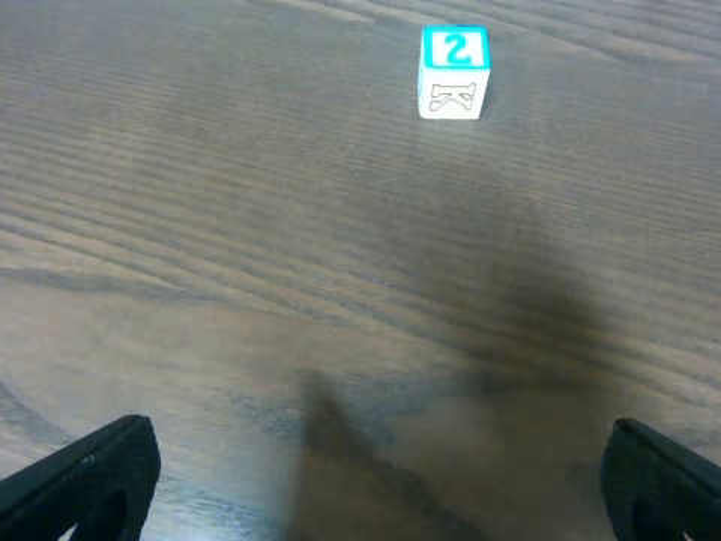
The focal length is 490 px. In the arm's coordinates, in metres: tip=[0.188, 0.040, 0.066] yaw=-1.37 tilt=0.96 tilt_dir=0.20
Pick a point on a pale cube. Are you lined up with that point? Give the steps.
Pale cube: pixel (454, 47)
Spot straight below the gripper: (374, 482)
Gap right in the image ~ 0.035 m
Gap up in the image ~ 0.177 m
Image right, in the arm's axes = (cos(yaw), sin(yaw)) = (cos(-1.37), sin(-1.37)) = (0.199, -0.980)
Image up, in the arm's axes = (-sin(yaw), cos(yaw)) = (0.980, 0.199)
Move = gap right * image right + gap up * image up = 0.035 * (0.199, -0.980) + 0.177 * (0.980, 0.199) = (0.180, 0.001) m
Target = tip + move = (0.188, 0.040) + (0.180, 0.001) = (0.368, 0.041) m
Length of the move = sqrt(0.180**2 + 0.001**2) = 0.180 m
Lined up (within 0.02 m)? 0.180 >= 0.02, so no
